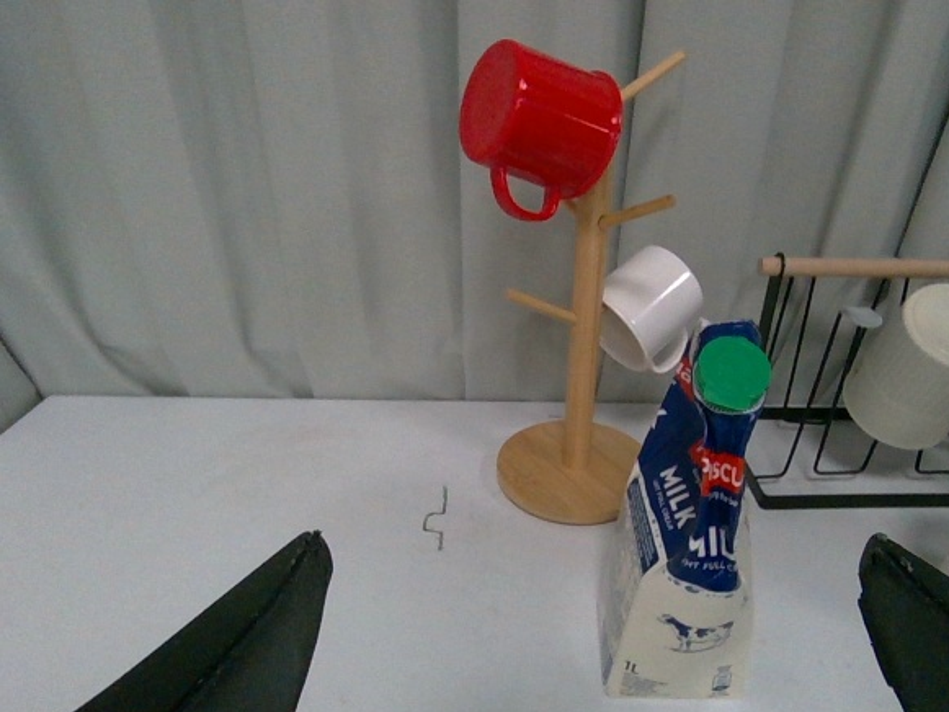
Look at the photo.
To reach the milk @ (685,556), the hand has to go right.
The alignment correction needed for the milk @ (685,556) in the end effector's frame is 62 mm to the right and 131 mm down.
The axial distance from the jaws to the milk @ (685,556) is 135 mm.
